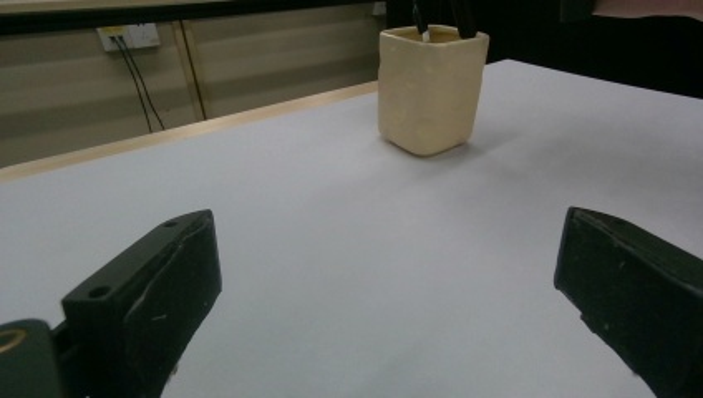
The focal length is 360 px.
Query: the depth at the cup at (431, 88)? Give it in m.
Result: Approximately 0.316 m.
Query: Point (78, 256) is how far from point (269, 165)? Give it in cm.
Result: ~16.9 cm
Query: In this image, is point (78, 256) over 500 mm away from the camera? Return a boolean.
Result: false
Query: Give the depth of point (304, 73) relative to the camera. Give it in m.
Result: Depth: 1.687 m.
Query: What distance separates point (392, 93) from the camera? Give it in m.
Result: Approximately 0.349 m.
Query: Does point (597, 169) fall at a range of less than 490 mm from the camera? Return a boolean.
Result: true
